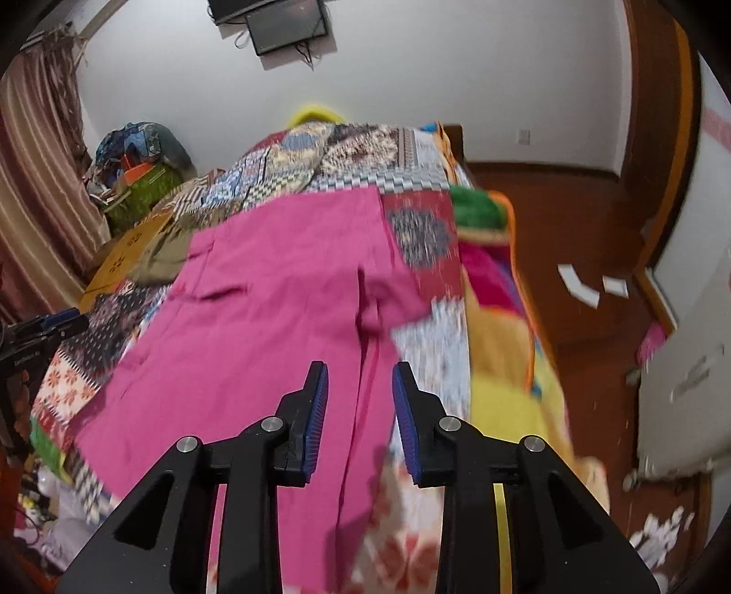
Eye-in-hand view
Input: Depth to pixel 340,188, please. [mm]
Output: around 459 mm
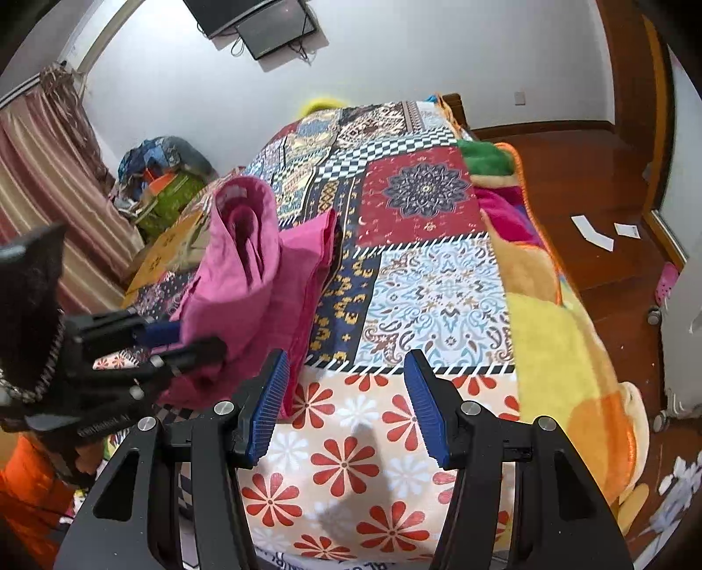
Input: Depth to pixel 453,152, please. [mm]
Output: around 361 mm
